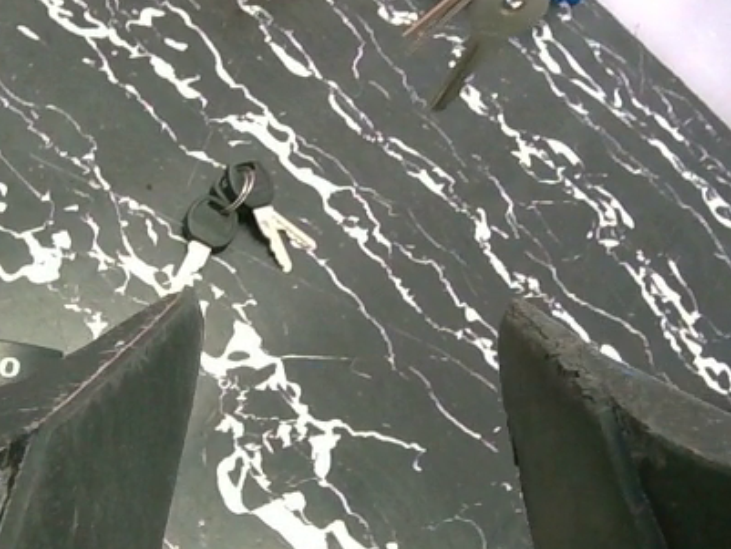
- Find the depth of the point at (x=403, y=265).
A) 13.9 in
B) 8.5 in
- A
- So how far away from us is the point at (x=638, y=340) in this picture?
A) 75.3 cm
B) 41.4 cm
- B
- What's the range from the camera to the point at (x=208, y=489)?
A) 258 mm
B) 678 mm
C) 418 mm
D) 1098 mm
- A
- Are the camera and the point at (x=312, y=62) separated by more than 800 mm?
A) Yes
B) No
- B
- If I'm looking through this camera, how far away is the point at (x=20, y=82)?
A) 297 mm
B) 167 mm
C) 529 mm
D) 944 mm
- A
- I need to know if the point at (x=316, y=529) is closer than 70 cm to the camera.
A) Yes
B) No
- A
